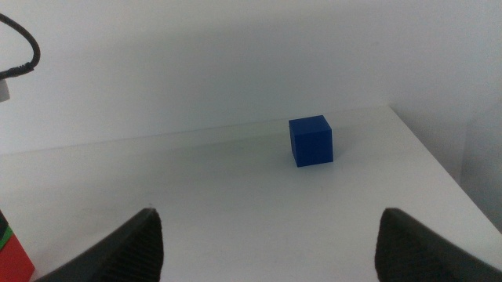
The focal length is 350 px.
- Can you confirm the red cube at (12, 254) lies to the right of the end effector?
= no
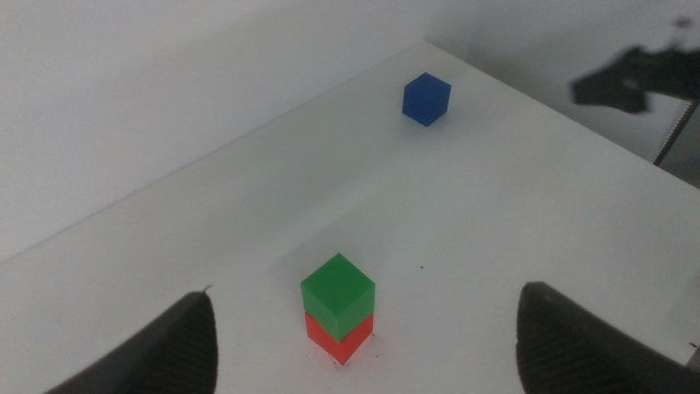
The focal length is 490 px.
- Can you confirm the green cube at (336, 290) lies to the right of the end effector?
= no
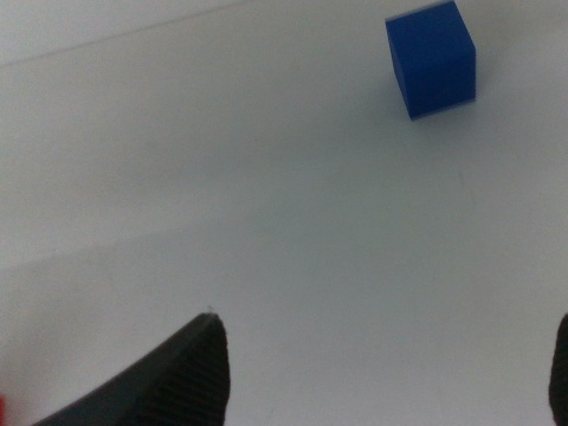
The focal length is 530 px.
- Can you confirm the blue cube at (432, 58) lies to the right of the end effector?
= yes
